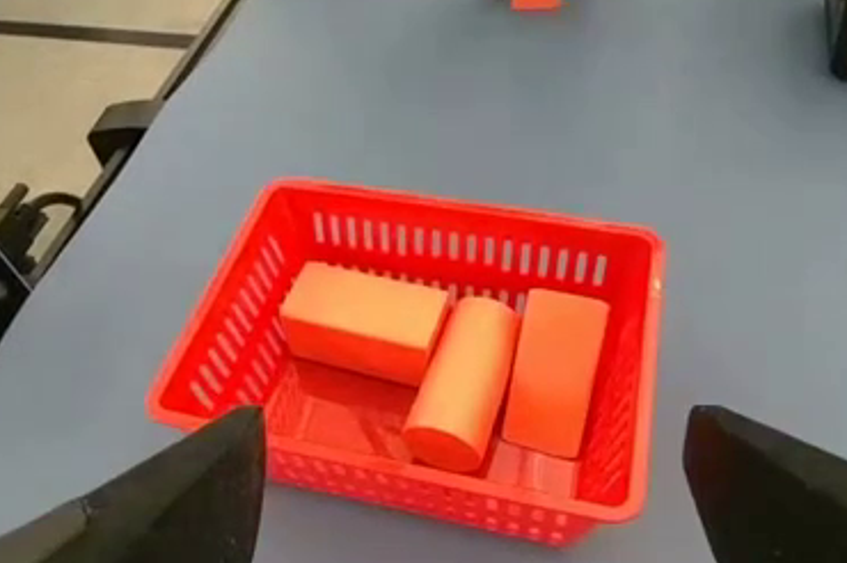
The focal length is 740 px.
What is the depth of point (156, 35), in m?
1.909
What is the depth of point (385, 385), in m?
0.287
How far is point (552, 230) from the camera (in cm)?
26.3
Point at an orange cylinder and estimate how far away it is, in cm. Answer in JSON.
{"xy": [463, 385], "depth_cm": 25.1}
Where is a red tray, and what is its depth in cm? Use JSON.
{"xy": [458, 246], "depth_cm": 27.9}
